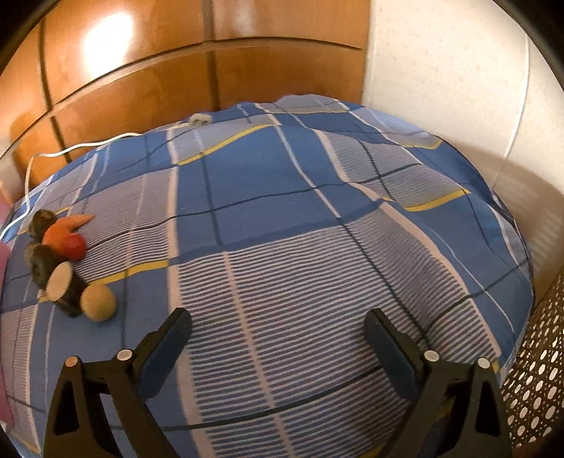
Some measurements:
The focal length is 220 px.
> What's the z-distance of pixel column 364, row 367 from the camera? Answer in a sentence.
From the lens, pixel column 364, row 367 is about 9.3cm away.
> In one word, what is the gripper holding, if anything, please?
Nothing
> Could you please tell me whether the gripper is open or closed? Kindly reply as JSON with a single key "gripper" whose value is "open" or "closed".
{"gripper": "open"}
> Which lies at a shorter distance from the camera: the round tan fruit @ column 98, row 302 or pixel column 249, row 192? Answer in a sentence.
Comparing the round tan fruit @ column 98, row 302 with pixel column 249, row 192, the nearer to the camera is the round tan fruit @ column 98, row 302.
> What depth does the camera see pixel column 261, row 273 at? Answer in a sentence.
Measured from the camera, pixel column 261, row 273 is 13.7cm away.
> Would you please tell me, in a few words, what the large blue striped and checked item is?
A piece of cloth
> Between pixel column 249, row 192 and the round tan fruit @ column 98, row 302, what's the distance? Answer in a sentence.
Pixel column 249, row 192 and the round tan fruit @ column 98, row 302 sit about 15.4cm from each other.
